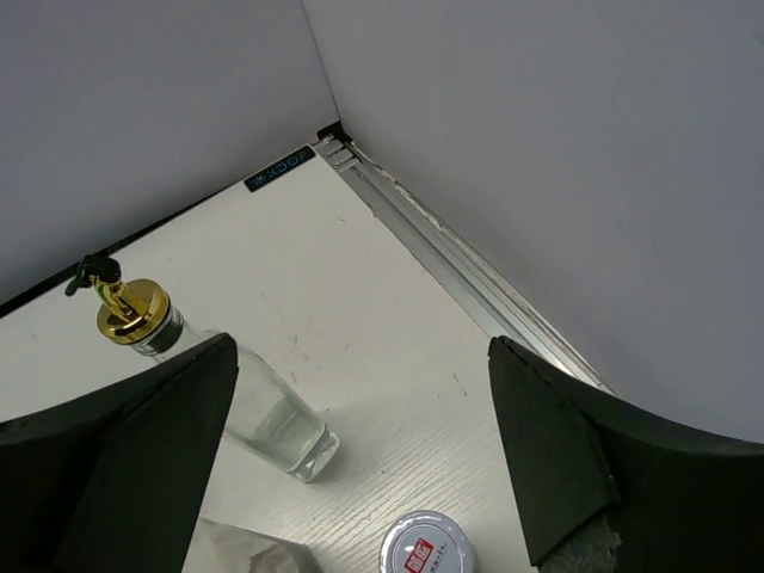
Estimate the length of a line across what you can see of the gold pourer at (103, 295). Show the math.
Actual size: about 4.3 cm
Endpoints: (73, 278), (159, 326)
Size in the image = sqrt((159 - 73)^2 + (326 - 278)^2) = 98 px
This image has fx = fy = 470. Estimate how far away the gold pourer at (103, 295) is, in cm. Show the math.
Depth = focal length * actual size / size in the image = 470 * 4.3 / 98 = 20.6 cm
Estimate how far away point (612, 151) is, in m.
0.299
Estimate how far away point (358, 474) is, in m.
0.426
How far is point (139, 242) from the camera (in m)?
0.653
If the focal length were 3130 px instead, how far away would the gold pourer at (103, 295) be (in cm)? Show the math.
Depth = focal length * actual size / size in the image = 3130 * 4.3 / 98 = 137.3 cm
